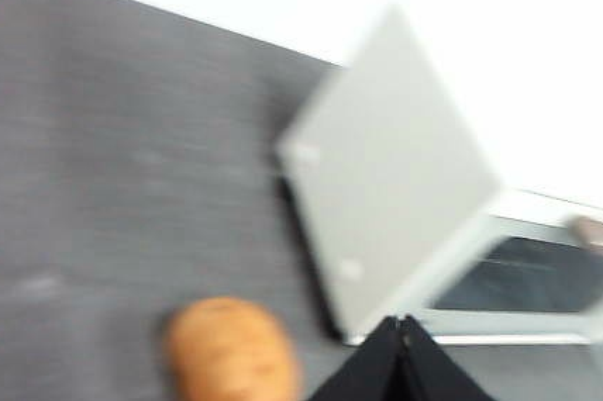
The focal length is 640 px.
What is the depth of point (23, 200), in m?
0.423
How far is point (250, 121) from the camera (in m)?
0.638
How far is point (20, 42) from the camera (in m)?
0.528
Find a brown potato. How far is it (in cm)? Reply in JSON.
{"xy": [233, 358], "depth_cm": 36.4}
